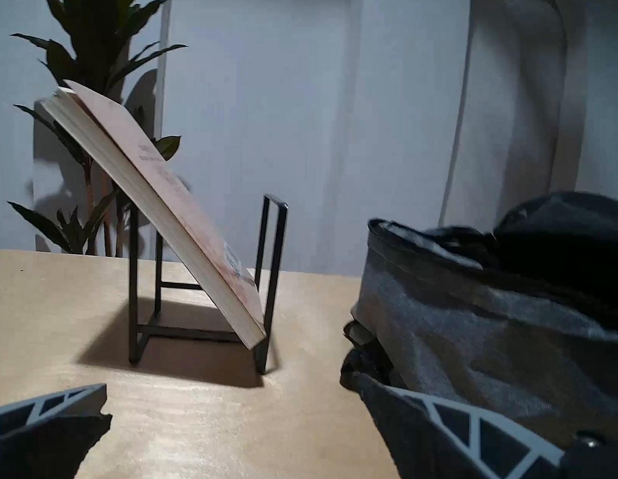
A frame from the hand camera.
**Question:** Is it point [524, 302] or point [320, 177] that's closer to the camera?
Options: point [320, 177] | point [524, 302]
**Answer:** point [524, 302]

**Question:** please estimate depth for point [280, 145]
Options: 1.1 m | 2.7 m | 4.2 m | 1.8 m
**Answer:** 1.8 m

**Question:** How far does the camera sit from point [253, 2]?
Options: 3.5 m | 1.6 m | 16.6 m | 7.7 m
**Answer:** 1.6 m

